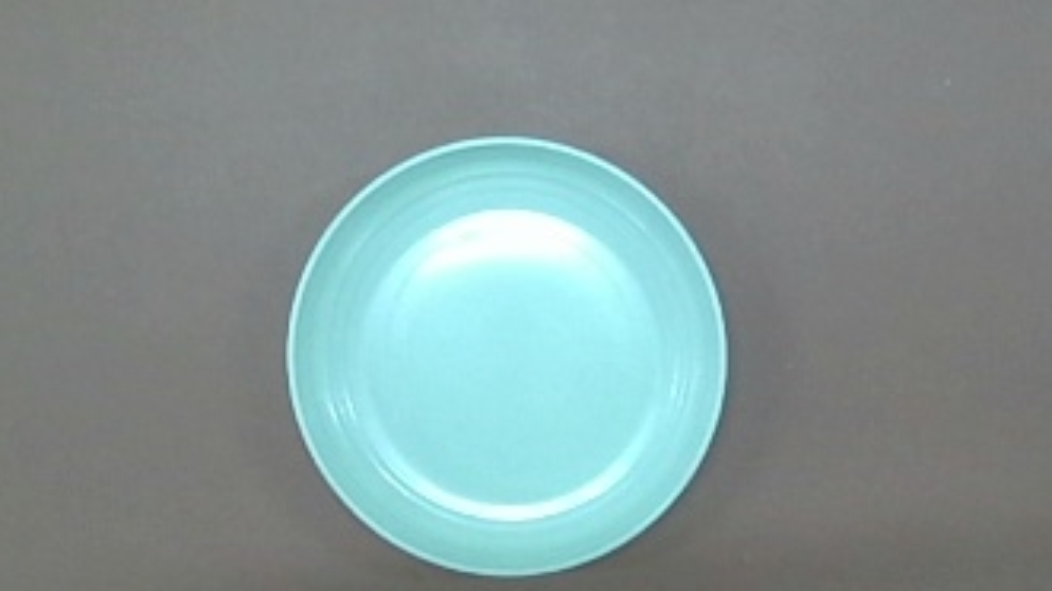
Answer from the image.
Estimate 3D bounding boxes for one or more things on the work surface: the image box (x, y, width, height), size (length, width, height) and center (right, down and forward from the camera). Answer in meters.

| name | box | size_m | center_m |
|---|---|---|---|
| mint green plate | [286, 137, 442, 438] | [0.192, 0.192, 0.020] | [-0.008, 0.029, 0.570] |

